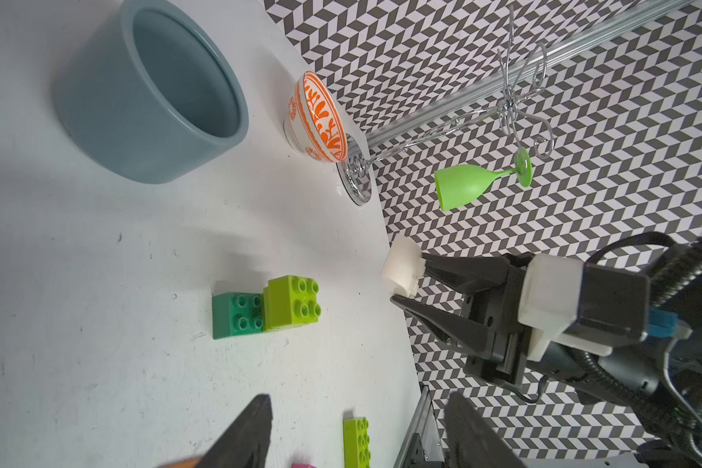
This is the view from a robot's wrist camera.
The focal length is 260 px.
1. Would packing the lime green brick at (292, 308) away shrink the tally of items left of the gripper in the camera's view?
yes
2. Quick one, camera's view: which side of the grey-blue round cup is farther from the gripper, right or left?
left
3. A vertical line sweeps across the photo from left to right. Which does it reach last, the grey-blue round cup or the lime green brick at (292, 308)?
the lime green brick
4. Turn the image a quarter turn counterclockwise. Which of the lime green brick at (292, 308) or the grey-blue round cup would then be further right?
the lime green brick
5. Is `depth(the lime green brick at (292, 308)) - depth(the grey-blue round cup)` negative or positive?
positive
